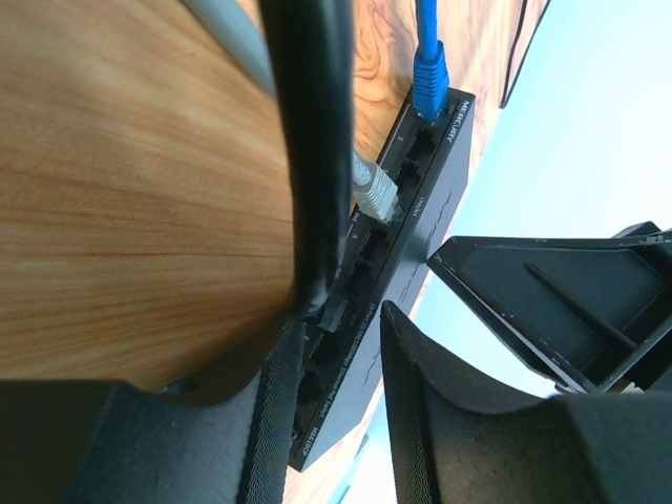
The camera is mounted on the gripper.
Is the point at (432, 297) set back farther from the camera than the point at (100, 150)? Yes or no?
yes

how much further is the point at (360, 290) than the point at (142, 288) from the cam
Roughly is fine. Write numbers in words.
three inches

Q: distance between the point at (100, 150) and the point at (432, 297)? Roughly is fine. Write numbers in words.
twenty-one inches

